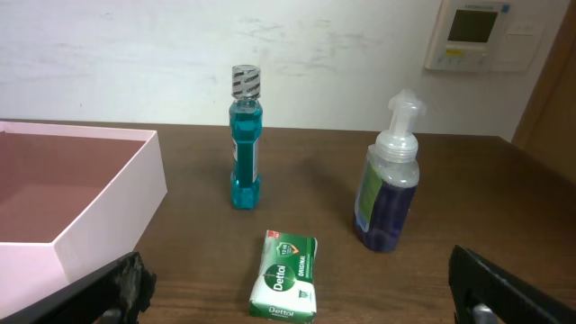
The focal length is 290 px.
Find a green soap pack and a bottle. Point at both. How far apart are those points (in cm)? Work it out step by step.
Green soap pack: pixel (283, 297), depth ≈ 24.3 cm
Bottle: pixel (387, 190), depth ≈ 29.8 cm
Difference across the image ≈ 13.5 cm
Depth difference = 29.8 − 24.3 = 5.5 cm
Distance = √(difference across the image² + depth difference²) = √(13.5² + 5.5²) = 14.6 cm
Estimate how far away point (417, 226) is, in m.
0.380
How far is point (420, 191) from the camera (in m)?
0.452
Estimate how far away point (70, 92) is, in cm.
57.3
